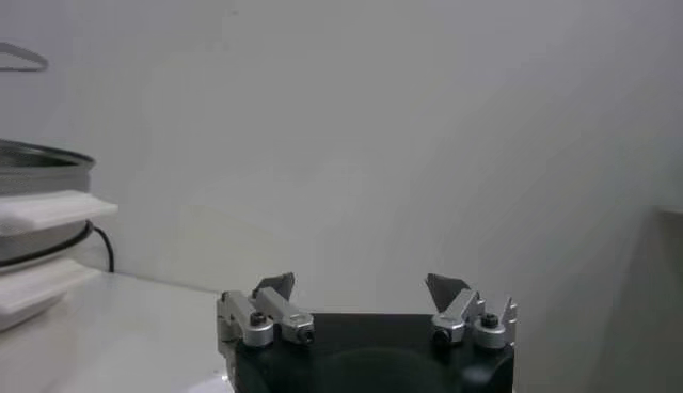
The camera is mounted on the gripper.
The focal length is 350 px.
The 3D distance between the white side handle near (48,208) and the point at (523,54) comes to 0.61 m.
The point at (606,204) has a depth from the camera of 0.55 m.
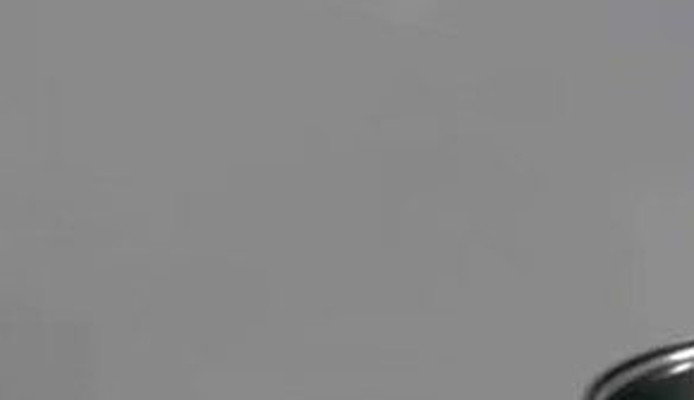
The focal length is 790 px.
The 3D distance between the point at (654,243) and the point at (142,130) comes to 0.43 m.
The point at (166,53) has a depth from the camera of 0.65 m.
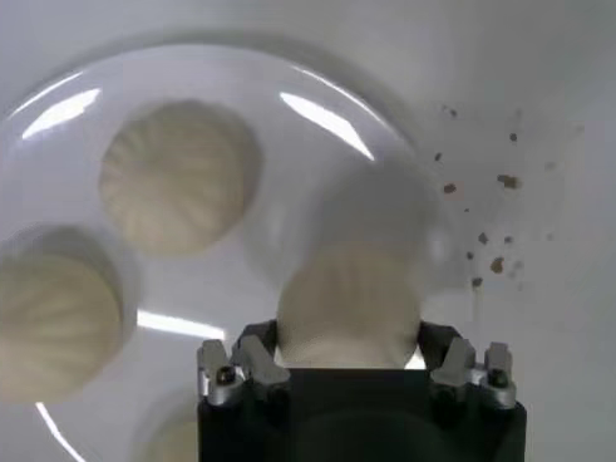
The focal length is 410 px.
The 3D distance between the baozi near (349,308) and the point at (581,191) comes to 0.20 m.
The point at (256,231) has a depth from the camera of 0.28 m.
